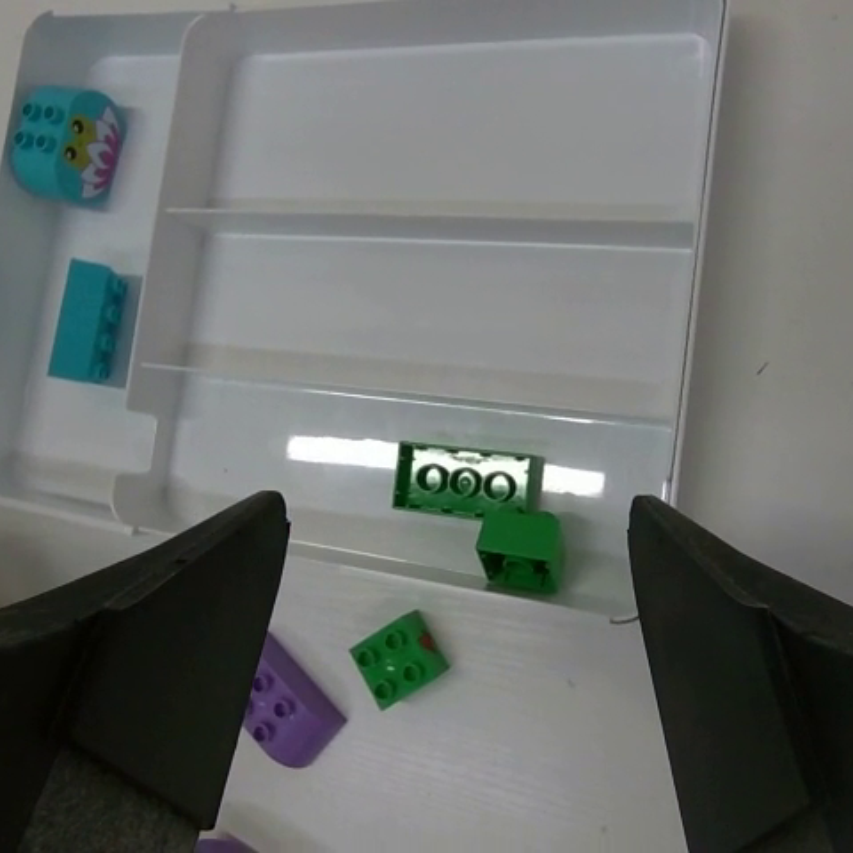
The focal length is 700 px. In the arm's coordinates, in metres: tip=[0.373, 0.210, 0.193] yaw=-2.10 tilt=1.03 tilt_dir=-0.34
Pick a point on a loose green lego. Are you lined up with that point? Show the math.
Loose green lego: at (397, 658)
Spot straight below the gripper: (587, 513)
Offset right in the picture ≈ -0.084 m
Offset up in the picture ≈ -0.066 m
Picture right, in the arm's axes = (cos(yaw), sin(yaw)) = (cos(-2.10), sin(-2.10)) = (-0.505, -0.863)
Picture up, in the arm's axes = (-sin(yaw), cos(yaw)) = (0.863, -0.505)
Move = offset right * picture right + offset up * picture up = -0.084 * (-0.505, -0.863) + (-0.066) * (0.863, -0.505) = (-0.015, 0.106) m
Target = tip + move = (0.373, 0.210) + (-0.015, 0.106) = (0.358, 0.316) m
Distance to move = sqrt((-0.015)^2 + 0.106^2) = 0.107 m
Lined up (within 0.02 m)? 0.107 >= 0.02, so no
